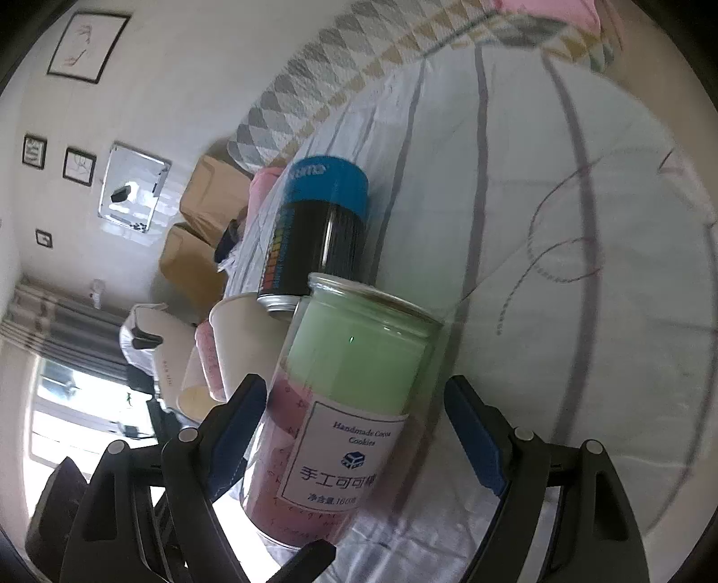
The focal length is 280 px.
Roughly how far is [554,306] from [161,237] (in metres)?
2.076

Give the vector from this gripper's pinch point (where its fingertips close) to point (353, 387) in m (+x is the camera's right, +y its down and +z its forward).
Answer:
(-0.001, -0.008, -0.035)

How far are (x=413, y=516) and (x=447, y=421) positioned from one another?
0.053 m

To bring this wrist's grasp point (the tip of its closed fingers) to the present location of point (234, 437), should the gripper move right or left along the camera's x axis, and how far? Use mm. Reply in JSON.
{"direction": "left", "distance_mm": 40}

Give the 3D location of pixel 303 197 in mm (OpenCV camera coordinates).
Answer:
(-32, -70, 164)

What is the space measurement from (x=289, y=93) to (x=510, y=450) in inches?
52.52

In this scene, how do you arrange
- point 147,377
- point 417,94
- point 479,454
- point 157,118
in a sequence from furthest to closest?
point 147,377, point 157,118, point 417,94, point 479,454

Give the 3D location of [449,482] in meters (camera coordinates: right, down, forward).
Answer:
(0.043, 0.078, 0.100)

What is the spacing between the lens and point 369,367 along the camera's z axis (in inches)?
3.75

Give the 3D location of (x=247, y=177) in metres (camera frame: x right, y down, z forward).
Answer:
(-0.554, -0.676, 1.258)

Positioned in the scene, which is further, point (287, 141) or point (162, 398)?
point (162, 398)

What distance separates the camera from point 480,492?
8.8 cm

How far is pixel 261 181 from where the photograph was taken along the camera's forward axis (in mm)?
1085

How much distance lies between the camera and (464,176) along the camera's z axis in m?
0.141

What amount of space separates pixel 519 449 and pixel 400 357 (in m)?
0.054

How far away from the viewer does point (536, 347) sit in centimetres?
9.2

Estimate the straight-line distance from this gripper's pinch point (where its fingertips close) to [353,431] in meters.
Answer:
0.036

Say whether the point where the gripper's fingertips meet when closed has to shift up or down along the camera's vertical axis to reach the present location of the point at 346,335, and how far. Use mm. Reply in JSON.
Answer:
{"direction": "up", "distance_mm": 27}

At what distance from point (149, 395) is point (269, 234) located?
2131 mm

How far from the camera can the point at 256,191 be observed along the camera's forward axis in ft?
3.520

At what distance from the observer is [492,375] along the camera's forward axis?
10.4 cm

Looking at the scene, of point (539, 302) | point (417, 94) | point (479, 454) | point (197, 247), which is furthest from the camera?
point (197, 247)

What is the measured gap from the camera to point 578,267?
8.5 cm

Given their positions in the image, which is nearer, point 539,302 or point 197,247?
point 539,302

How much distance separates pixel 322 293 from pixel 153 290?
247.4cm

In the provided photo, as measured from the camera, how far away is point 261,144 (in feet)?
3.522

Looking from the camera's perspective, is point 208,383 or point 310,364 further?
point 208,383
